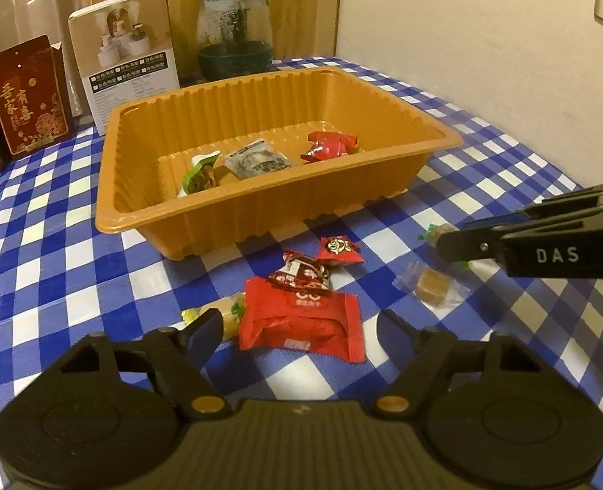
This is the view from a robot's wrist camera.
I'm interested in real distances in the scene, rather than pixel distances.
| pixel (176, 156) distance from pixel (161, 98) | 65 millimetres |
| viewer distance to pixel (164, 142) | 299 millimetres |
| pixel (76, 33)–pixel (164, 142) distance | 207 millimetres |
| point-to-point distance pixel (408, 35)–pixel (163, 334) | 604 millimetres |
